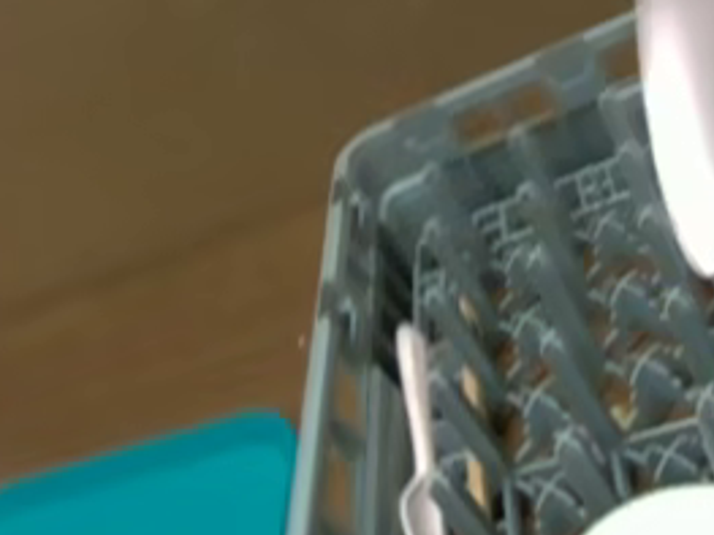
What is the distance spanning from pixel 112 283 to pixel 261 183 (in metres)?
0.20

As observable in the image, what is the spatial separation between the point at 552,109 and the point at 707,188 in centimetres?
14.0

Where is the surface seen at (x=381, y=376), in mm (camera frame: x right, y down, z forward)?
(12, 54, 452)

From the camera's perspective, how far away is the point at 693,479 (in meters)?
0.37

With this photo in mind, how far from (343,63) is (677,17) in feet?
0.95

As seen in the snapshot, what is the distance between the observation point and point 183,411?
2.047 feet

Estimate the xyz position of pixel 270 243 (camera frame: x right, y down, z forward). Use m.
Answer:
(-0.072, -0.021, 0.734)

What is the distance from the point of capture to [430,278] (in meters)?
0.52

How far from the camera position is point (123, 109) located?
70.8cm

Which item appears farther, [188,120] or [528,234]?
[188,120]

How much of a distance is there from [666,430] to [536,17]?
0.33 m

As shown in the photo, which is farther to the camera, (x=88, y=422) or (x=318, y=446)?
(x=88, y=422)

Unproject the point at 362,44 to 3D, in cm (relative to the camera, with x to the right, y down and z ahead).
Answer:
(0.4, -16.6, 64.5)

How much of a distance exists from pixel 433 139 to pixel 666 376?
0.21 meters

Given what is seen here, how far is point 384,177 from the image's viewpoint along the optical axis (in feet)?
1.80

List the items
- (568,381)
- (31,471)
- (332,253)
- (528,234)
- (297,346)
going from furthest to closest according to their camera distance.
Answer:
(31,471), (297,346), (528,234), (332,253), (568,381)

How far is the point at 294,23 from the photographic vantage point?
640 millimetres

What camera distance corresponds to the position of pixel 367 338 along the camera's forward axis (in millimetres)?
464

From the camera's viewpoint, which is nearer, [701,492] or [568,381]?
[701,492]

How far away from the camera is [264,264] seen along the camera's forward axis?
2.354 feet

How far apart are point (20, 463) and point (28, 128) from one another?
0.888ft

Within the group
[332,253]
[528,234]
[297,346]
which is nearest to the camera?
[332,253]

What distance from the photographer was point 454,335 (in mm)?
437
